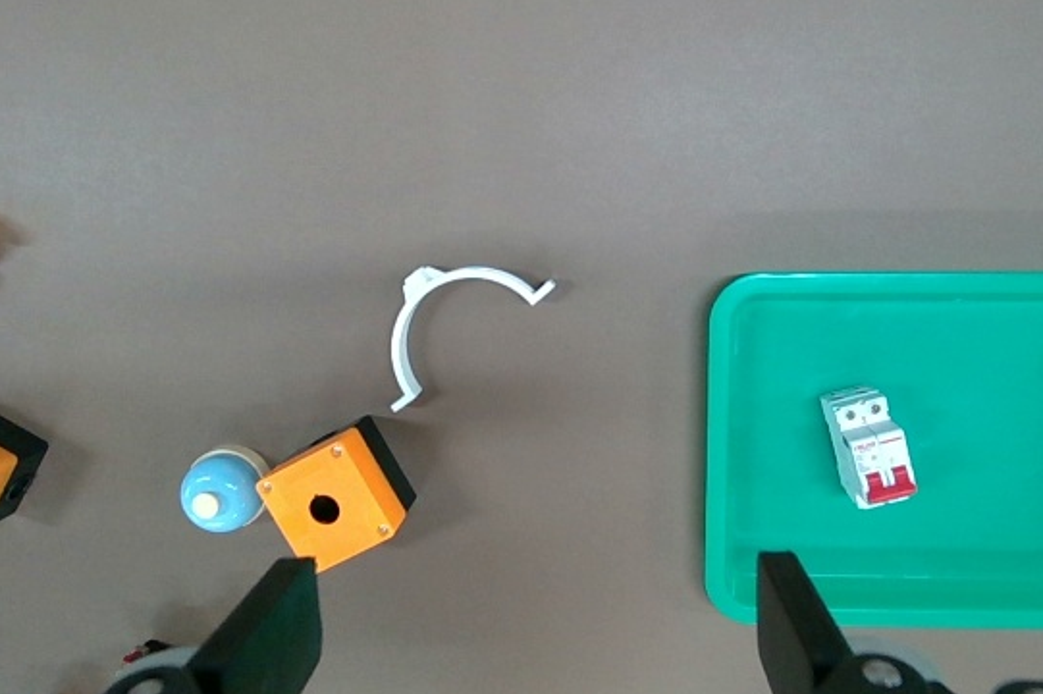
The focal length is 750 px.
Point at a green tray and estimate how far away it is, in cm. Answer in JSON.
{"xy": [1034, 388], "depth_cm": 54.6}
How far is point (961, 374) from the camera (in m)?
0.547
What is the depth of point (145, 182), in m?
0.556
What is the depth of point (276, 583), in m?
0.135
